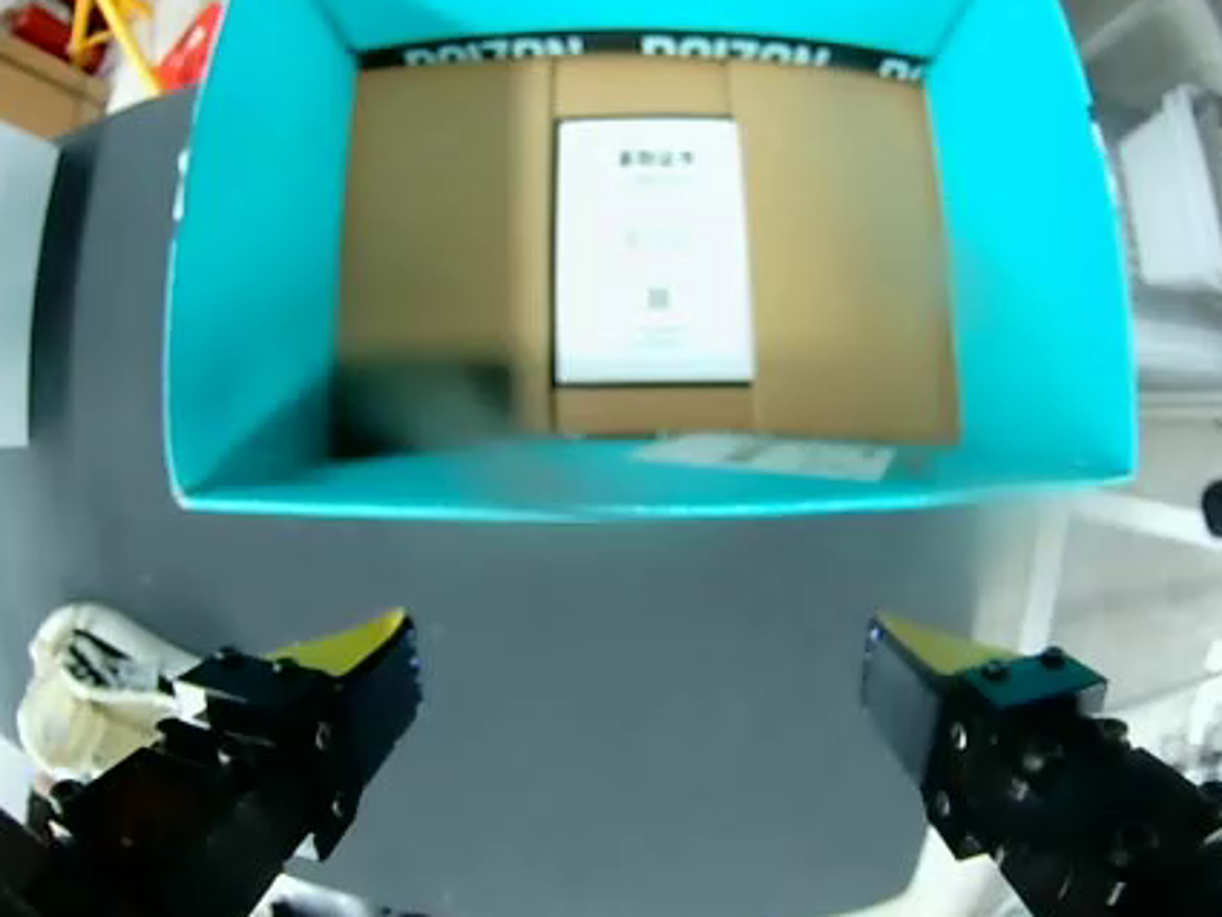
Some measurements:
**Question:** i wonder if the white label at 654,294 is wider than 20 cm
**Answer:** no

